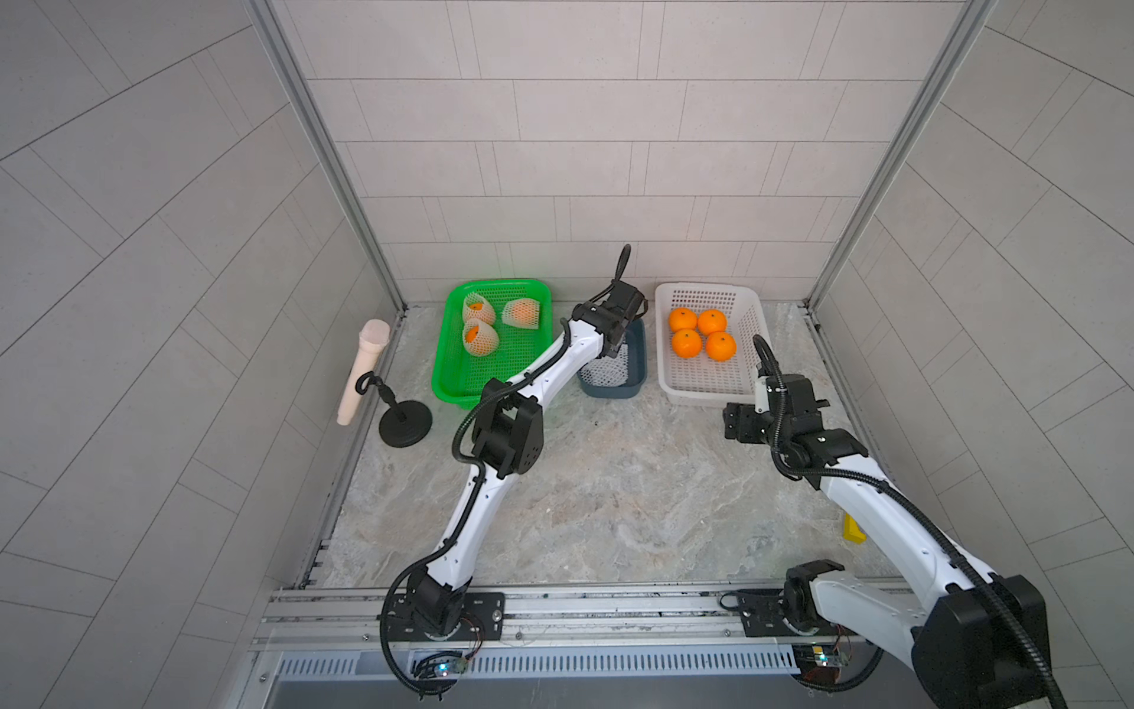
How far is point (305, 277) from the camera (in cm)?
86.4
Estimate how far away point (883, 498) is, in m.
0.502
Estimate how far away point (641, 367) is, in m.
1.045
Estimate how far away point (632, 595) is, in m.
0.773
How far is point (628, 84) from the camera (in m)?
0.834
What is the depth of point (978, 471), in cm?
74.8
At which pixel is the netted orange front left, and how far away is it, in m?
(686, 343), 1.078 m
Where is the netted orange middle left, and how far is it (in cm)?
(480, 338), 104.5 cm
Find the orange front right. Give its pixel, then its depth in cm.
(677, 318), 113.2 cm
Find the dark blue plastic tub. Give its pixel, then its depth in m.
(635, 380), 1.041 m
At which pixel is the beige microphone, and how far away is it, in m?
(373, 335), 0.763 m
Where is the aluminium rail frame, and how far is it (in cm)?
(615, 646), 72.0 cm
